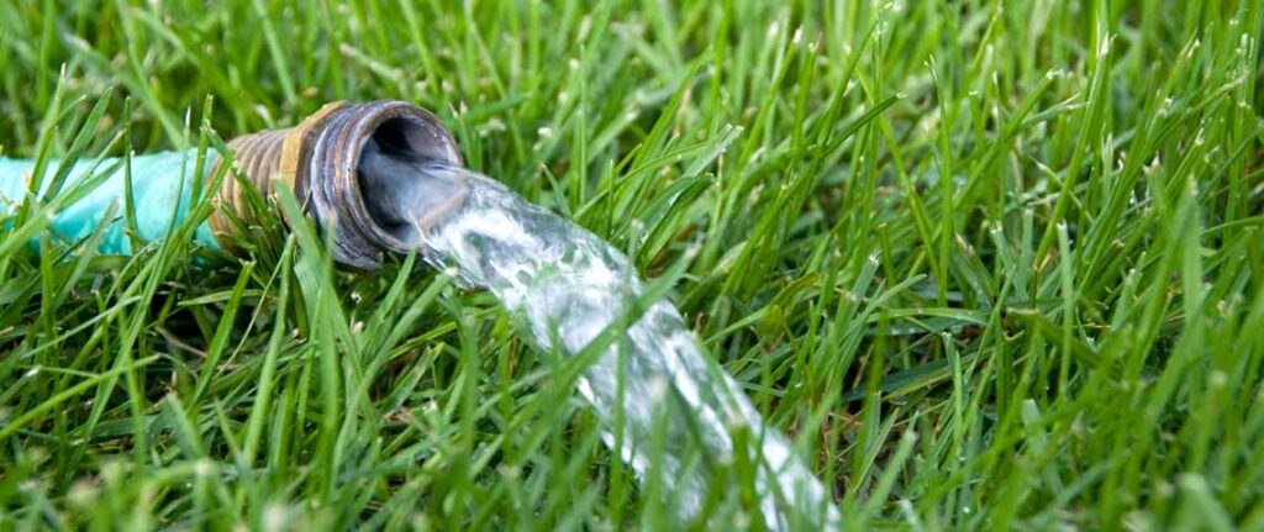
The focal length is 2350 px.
What does the metal hose coupling measure across, in cm? -> 2.9
How much distance separates the camera from the metal hose coupling, in cm? -> 40.8
